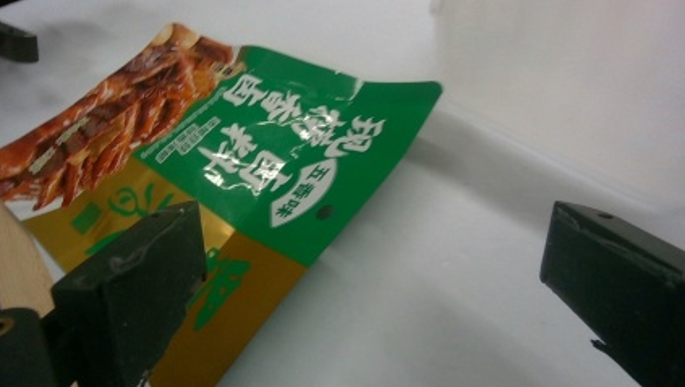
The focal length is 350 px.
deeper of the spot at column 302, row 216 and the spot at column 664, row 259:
spot at column 302, row 216
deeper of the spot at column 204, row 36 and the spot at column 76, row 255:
spot at column 204, row 36
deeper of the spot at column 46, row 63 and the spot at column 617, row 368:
spot at column 46, row 63
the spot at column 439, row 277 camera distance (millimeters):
140
